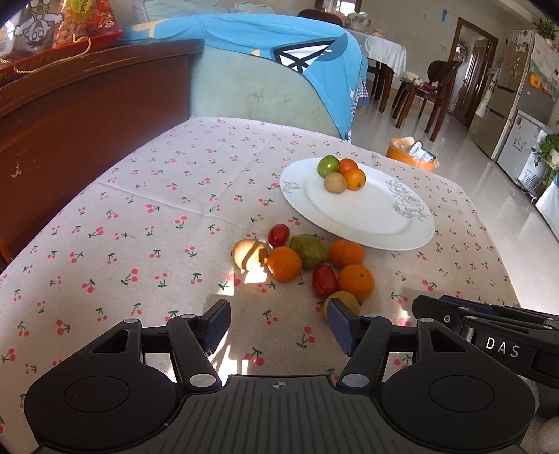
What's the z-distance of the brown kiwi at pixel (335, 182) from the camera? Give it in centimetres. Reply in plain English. Its depth is about 32 cm.
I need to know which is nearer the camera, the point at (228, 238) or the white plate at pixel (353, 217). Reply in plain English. It looks like the point at (228, 238) is nearer.
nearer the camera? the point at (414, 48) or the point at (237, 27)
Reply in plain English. the point at (237, 27)
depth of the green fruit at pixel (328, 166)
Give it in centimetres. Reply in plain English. Approximately 34 cm.
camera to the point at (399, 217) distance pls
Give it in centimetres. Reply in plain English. The camera is 31 cm from the point at (399, 217).
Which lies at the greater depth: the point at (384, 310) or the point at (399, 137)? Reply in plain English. That would be the point at (399, 137).
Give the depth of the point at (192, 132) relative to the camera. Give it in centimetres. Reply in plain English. Its depth is about 42 cm.
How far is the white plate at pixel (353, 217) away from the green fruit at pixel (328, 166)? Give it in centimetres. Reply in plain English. Roughly 8 cm.
